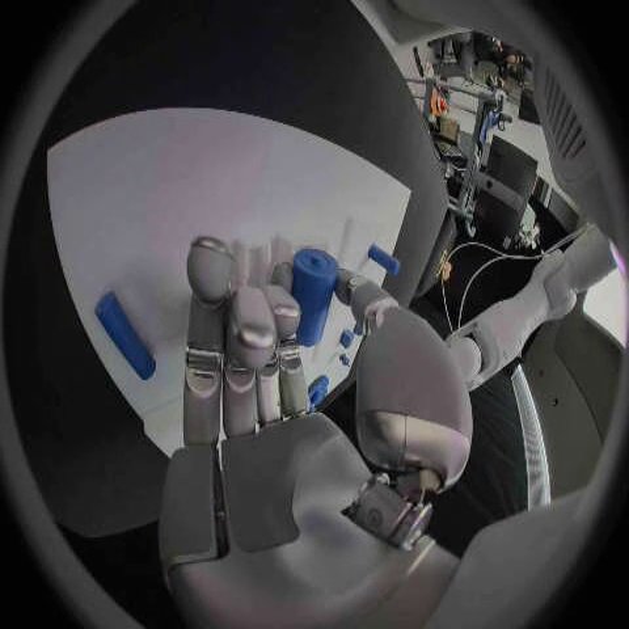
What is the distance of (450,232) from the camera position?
42.31 inches

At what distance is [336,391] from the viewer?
50.3 centimetres

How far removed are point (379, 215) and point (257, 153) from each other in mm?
174

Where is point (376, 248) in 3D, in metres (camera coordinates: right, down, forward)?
(0.088, -0.068, 0.213)

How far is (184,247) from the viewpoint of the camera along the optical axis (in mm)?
89

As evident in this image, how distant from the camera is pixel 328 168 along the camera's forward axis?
130mm

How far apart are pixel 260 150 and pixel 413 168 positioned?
0.263 metres

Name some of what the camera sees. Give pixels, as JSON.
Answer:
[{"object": "blue cylinder", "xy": [313, 292]}, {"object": "loose blue bar", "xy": [125, 334]}]

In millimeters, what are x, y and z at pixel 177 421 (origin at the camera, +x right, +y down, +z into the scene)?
(-137, 89, 141)

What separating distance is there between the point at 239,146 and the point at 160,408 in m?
0.181

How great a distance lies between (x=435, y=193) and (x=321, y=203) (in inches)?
15.98

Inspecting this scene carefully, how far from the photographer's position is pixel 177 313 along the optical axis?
10.3 centimetres

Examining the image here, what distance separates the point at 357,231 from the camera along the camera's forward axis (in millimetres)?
192

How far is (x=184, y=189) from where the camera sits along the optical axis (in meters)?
0.074

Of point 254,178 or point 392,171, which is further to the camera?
point 392,171

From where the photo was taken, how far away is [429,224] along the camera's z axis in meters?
0.403

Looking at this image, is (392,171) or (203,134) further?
(392,171)

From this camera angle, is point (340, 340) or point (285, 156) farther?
point (340, 340)
